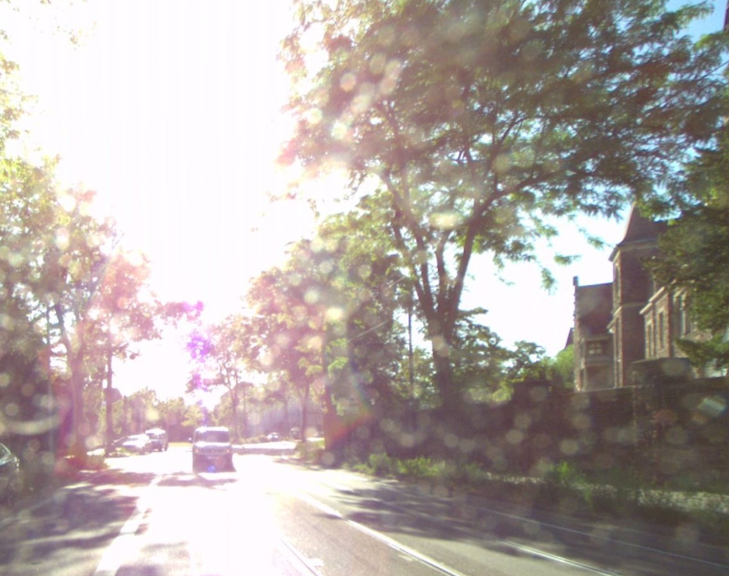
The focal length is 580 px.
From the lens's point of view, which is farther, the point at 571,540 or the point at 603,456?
the point at 603,456

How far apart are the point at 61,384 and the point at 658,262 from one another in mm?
28313

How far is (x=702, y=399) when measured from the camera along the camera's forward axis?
1354cm

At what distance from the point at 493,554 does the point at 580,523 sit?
3122mm

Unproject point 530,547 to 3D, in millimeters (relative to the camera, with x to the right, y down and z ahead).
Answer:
(2316, 3674, 8548)

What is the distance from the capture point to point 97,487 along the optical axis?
642 inches

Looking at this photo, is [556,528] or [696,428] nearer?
[556,528]

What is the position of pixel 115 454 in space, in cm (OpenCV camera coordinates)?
(-1599, 1023, 3417)

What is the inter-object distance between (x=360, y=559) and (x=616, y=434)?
1017cm

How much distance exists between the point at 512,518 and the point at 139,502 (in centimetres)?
823

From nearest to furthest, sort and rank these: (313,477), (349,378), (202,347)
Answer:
(313,477)
(349,378)
(202,347)

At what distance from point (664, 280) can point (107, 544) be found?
16.5m

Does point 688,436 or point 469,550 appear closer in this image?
point 469,550

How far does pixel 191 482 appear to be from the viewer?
17135 mm

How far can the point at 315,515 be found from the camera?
1090cm

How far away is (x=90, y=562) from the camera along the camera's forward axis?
6537 mm

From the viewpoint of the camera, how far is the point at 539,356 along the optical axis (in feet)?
274

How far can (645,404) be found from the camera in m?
14.7

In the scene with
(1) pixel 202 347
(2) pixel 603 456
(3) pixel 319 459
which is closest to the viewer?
(2) pixel 603 456

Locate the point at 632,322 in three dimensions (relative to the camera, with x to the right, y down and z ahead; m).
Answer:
(24.01, 4.20, 64.64)

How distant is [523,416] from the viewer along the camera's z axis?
62.5 ft

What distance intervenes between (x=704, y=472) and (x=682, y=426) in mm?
1040

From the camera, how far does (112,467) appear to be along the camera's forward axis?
25868mm
